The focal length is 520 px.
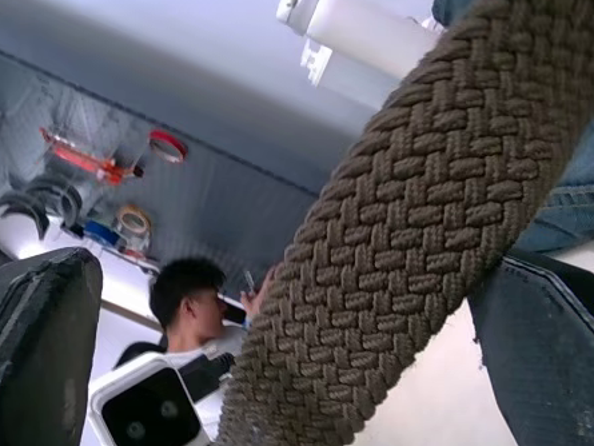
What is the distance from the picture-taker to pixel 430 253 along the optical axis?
8.3 cm

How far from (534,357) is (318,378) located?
35mm

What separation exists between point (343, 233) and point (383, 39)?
63.8cm

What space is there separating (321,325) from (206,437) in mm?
188

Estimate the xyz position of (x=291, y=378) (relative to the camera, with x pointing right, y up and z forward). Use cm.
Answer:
(-0.1, -2.8, 9.4)

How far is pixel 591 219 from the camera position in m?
0.283

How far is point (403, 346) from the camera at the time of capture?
88 mm

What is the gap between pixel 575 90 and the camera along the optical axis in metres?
0.087

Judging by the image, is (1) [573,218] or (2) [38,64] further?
(2) [38,64]

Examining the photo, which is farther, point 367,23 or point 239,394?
point 367,23

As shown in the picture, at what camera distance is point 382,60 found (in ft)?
2.160

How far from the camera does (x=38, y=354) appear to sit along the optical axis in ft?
0.202

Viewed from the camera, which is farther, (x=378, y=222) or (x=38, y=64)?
(x=38, y=64)

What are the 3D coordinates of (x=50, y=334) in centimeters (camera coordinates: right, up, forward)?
(-3.3, -1.5, 6.5)

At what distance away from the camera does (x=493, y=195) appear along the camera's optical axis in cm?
8.1

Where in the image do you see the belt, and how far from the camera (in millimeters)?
[413, 223], 84 millimeters

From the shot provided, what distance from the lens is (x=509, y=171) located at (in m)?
0.082
